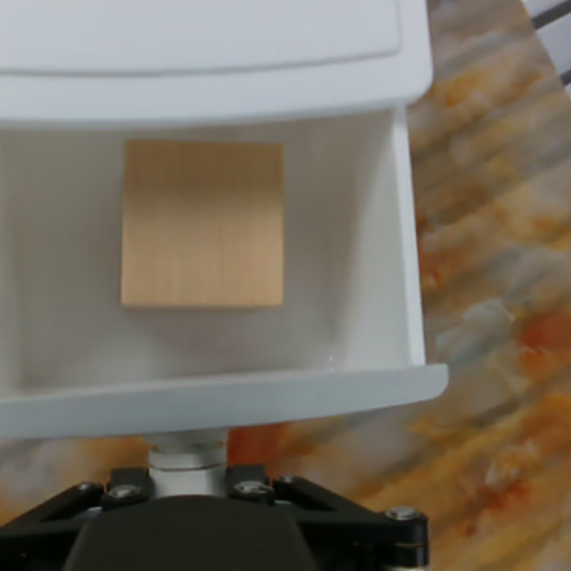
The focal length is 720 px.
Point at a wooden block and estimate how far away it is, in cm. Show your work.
Location: (200, 223)
Opposite edges: (201, 306), (205, 142)
Size in the image = √((205 − 201)² + (306 − 142)²) = 164 px
Physical size ≈ 6.1 cm
Depth = focal length × physical size ÷ size in the image = 720 × 6.1 ÷ 164 = 26.8 cm
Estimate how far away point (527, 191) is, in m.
0.45
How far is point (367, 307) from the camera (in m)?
0.29
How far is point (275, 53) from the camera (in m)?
0.23
